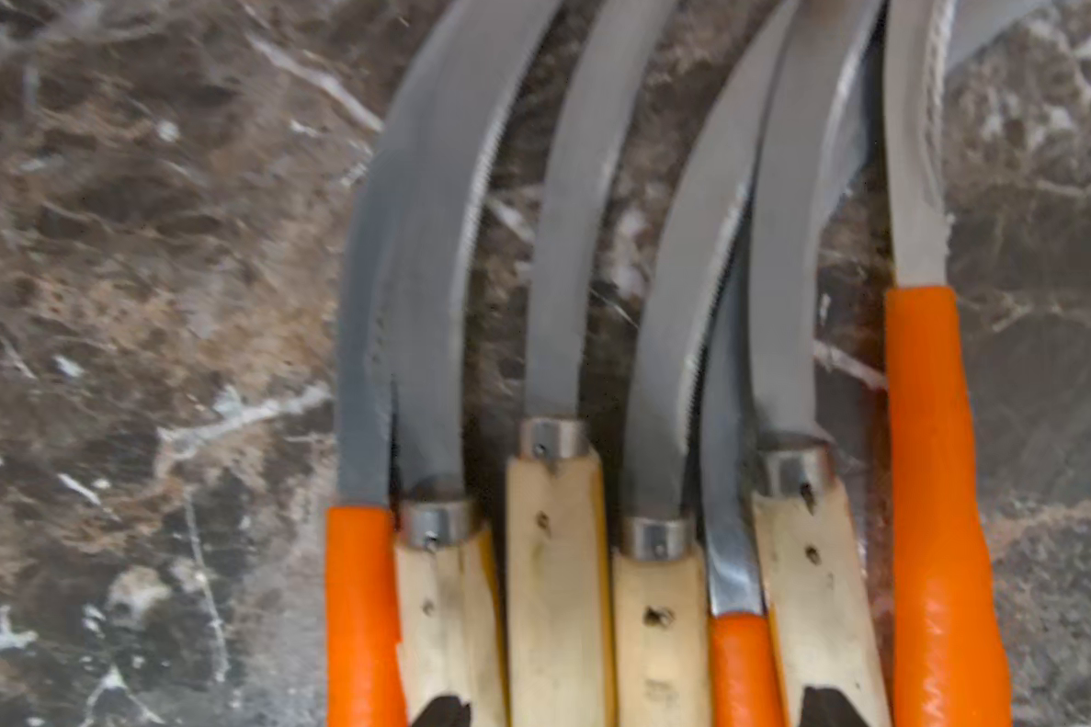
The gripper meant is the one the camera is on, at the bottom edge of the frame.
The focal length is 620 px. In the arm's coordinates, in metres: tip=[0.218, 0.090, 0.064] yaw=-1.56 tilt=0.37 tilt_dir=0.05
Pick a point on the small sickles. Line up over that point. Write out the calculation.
Small sickles: at (558, 637)
Going straight down, the gripper lands at: (643, 613)
Gap right in the image: about -0.018 m
Gap up in the image: about -0.003 m
Image right, in the arm's axes = (cos(yaw), sin(yaw)) = (cos(-1.56), sin(-1.56)) = (0.011, -1.000)
Image up, in the arm's axes = (-sin(yaw), cos(yaw)) = (1.000, 0.011)
Move = gap right * image right + gap up * image up = -0.018 * (0.011, -1.000) + (-0.003) * (1.000, 0.011) = (-0.003, 0.018) m
New position = tip + move = (0.218, 0.090) + (-0.003, 0.018) = (0.215, 0.108) m
Distance to move = sqrt((-0.003)^2 + 0.018^2) = 0.018 m
Lined up to begin with (within 0.02 m)? 0.018 < 0.02, so yes
